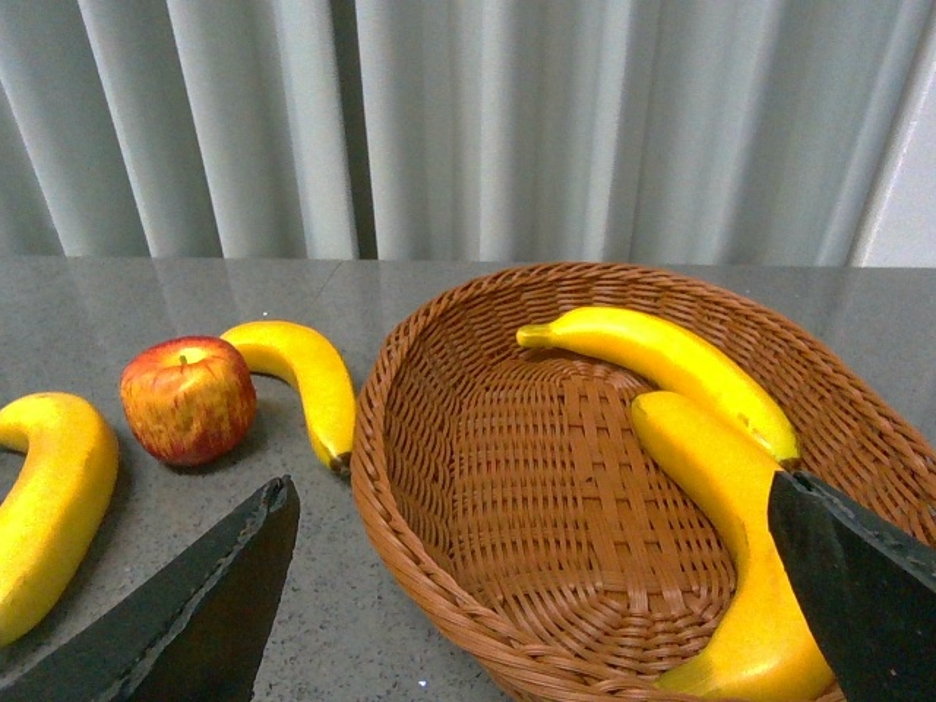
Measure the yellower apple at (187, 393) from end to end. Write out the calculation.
Physical size ≈ 7.7 cm
Endpoints: (172, 339), (207, 463)
Size in the image = √((207 − 172)² + (463 − 339)²) = 129 px
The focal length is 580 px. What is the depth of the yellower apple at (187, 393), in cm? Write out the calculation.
Depth = focal length × physical size / size in the image = 580 × 7.7 / 129 = 34.6 cm
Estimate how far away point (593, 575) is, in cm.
26.4
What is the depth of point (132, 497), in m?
0.323
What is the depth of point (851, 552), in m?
0.079
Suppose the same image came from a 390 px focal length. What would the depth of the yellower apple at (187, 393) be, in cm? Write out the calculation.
Depth = focal length × physical size / size in the image = 390 × 7.7 / 129 = 23.3 cm
